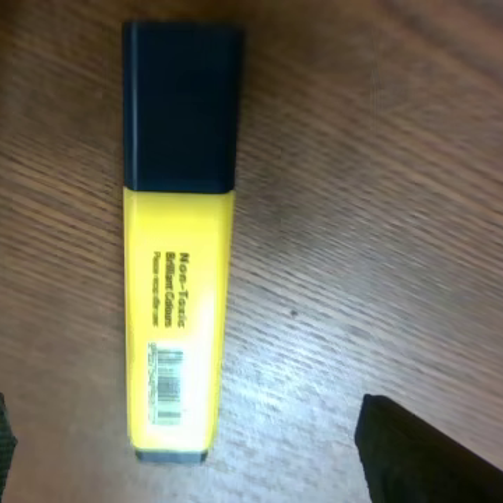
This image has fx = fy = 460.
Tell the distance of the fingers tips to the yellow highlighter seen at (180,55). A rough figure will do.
7 cm
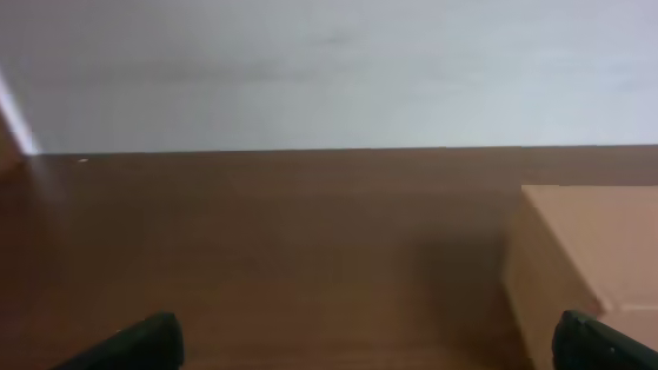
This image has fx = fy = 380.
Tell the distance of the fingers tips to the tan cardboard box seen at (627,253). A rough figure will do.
20 cm
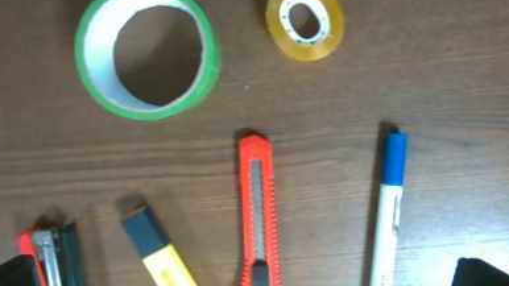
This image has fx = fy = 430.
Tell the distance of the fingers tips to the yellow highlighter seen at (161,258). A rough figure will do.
24 cm
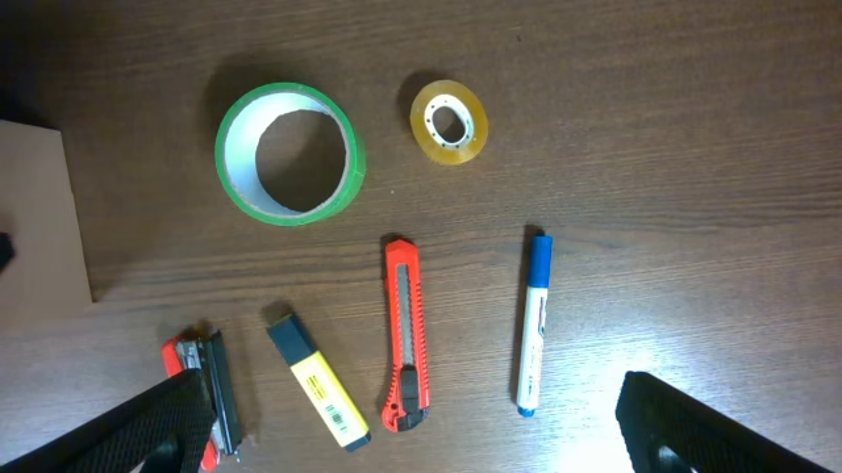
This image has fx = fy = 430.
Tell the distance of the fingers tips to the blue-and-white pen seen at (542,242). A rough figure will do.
24 cm
